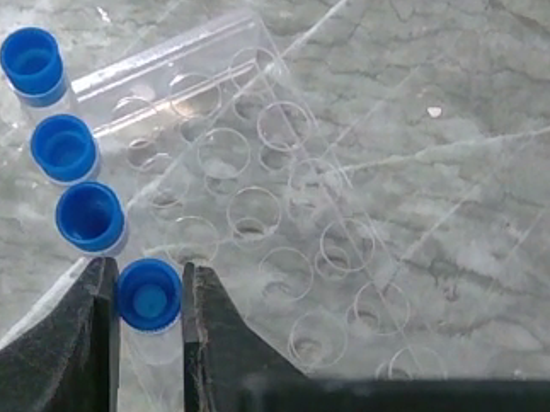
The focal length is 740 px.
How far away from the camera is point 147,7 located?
253 mm

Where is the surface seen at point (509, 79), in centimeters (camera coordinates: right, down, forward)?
(7.8, -4.3, 25.7)

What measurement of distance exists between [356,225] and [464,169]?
4.0 cm

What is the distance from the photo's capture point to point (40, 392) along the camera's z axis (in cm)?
8.3

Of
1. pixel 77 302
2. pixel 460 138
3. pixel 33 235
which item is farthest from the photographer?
pixel 460 138

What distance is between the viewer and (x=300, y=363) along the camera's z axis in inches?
8.93

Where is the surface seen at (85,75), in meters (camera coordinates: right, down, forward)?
(-0.064, -0.044, 0.244)

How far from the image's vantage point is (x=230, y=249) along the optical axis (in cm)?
23.4

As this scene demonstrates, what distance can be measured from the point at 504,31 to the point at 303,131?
0.079m

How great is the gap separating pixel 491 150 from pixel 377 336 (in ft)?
0.237

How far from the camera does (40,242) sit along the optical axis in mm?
229

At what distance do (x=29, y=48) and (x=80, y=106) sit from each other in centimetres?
8.8

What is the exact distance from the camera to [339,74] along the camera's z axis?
0.253 m

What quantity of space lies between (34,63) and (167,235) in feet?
0.291

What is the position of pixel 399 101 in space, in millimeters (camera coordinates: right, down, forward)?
(40, -35, 252)

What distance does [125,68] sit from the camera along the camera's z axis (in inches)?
9.70

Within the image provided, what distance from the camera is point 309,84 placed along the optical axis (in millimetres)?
251

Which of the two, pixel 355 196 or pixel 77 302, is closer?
pixel 77 302

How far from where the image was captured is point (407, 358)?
23.0 cm

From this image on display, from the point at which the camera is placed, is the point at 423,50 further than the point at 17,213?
Yes

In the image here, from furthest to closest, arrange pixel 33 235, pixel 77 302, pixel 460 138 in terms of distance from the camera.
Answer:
pixel 460 138 > pixel 33 235 > pixel 77 302

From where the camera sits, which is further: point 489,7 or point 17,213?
point 489,7
